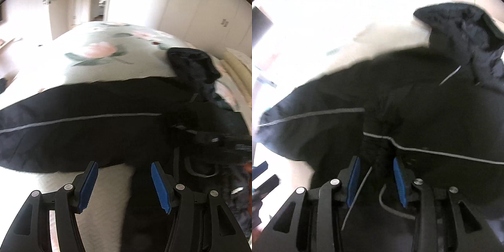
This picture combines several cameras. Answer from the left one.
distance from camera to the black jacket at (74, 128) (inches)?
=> ~8.1 inches
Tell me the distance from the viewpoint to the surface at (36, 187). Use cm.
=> ~15.0 centimeters
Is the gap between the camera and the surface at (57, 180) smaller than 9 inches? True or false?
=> true
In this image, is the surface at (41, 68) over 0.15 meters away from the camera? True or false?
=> true
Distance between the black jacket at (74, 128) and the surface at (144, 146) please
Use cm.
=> ~13.1 centimeters
